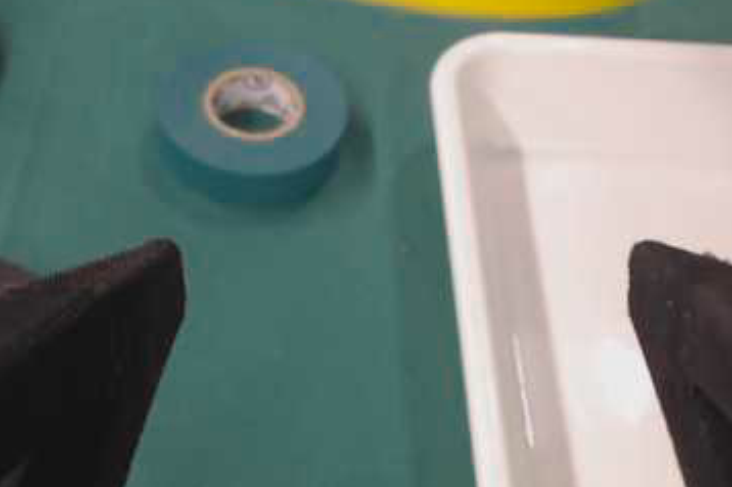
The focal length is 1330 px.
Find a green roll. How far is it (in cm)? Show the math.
Pixel: (254, 115)
Edges: (160, 124), (344, 124)
Span in the image = 344 - 160 = 184 px
Actual span: about 6.5 cm
Depth = focal length * actual span / span in the image = 1330 * 6.5 / 184 = 47.0 cm
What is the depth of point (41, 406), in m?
0.113
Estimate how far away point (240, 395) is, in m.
0.424
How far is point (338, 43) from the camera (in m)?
0.533
